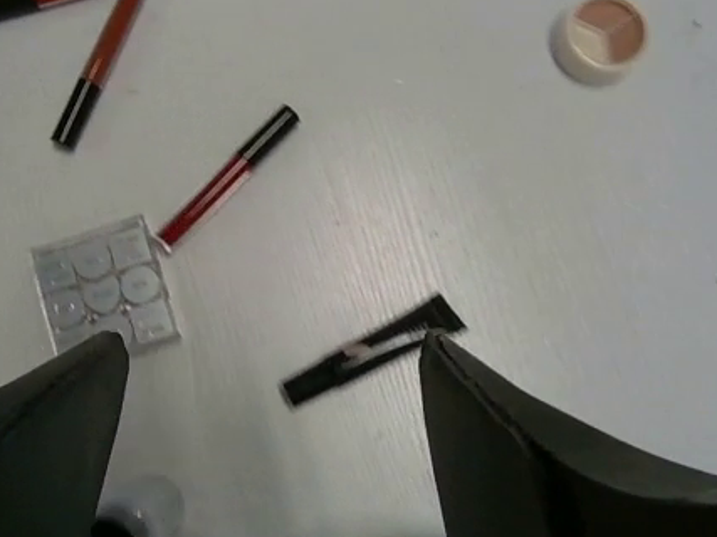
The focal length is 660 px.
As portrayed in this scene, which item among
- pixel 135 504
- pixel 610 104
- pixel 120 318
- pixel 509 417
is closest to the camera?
pixel 509 417

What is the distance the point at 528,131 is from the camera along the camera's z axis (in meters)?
0.382

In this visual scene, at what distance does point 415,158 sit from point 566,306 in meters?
0.115

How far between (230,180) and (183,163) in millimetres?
31

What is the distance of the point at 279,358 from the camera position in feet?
1.143

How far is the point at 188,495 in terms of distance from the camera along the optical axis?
0.333 m

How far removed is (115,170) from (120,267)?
58 mm

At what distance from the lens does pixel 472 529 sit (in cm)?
11.0

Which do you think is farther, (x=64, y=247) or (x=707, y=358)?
(x=707, y=358)

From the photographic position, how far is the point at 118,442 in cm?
33.3

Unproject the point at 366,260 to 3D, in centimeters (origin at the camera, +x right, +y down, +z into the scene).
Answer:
(0.4, -0.4, 36.1)

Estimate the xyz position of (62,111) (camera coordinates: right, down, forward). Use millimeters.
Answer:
(-167, -89, 359)

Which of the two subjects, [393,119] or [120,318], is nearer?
[120,318]

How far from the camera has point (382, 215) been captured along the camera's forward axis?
1.202 ft

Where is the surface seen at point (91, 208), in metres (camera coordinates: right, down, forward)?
(-0.147, -0.033, 0.351)

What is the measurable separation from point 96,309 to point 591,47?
30.6 centimetres

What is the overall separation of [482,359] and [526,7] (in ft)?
0.680

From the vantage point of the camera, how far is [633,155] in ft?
1.265

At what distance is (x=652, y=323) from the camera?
0.371 meters

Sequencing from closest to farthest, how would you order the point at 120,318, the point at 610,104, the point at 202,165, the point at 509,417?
the point at 509,417 → the point at 120,318 → the point at 202,165 → the point at 610,104

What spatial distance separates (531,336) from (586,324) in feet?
0.103

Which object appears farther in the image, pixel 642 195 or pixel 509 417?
pixel 642 195

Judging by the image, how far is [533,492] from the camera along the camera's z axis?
0.270 feet
